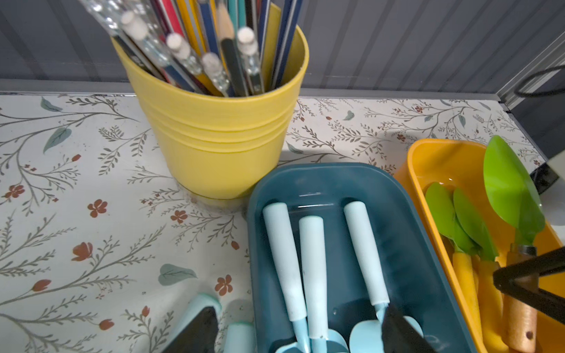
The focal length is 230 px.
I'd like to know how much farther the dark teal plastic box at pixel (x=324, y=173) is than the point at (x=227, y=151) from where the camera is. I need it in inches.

3.2 inches

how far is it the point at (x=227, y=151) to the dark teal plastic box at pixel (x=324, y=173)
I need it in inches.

4.5 inches

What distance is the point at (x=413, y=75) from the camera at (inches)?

17.5 inches

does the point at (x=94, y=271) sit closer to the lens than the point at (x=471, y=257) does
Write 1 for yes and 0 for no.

1

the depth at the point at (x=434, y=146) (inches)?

11.3 inches

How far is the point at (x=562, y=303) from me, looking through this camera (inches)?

6.3 inches

